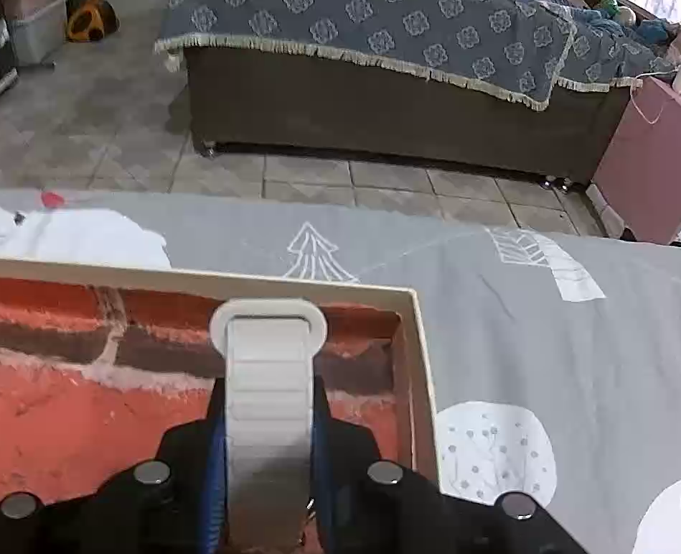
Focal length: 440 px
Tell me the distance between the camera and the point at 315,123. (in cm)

141 cm

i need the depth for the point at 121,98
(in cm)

173 cm

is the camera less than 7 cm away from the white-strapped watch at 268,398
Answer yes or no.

no

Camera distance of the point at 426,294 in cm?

21 cm

